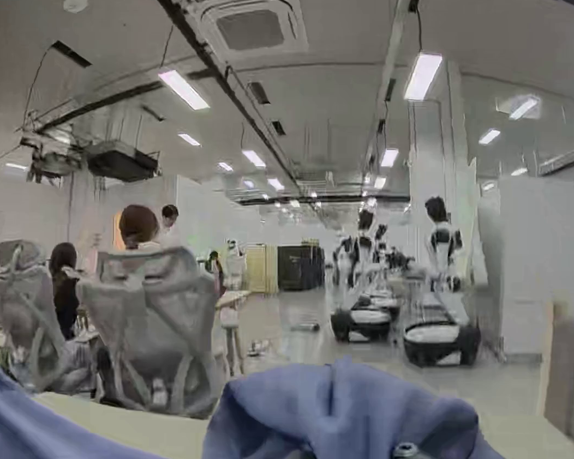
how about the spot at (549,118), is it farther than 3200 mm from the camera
yep
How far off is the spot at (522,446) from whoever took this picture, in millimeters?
483 mm
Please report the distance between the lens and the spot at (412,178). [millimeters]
5476 mm
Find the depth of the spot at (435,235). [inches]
96.0 in
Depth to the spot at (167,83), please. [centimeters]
385.3 cm
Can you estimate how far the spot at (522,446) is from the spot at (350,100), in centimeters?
713.6 cm
